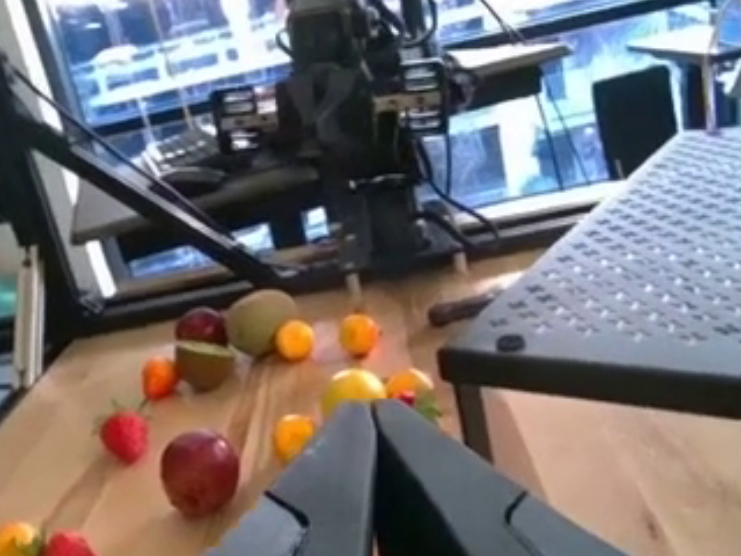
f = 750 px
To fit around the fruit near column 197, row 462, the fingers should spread 4.8 centimetres.
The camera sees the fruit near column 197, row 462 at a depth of 42.8 centimetres.
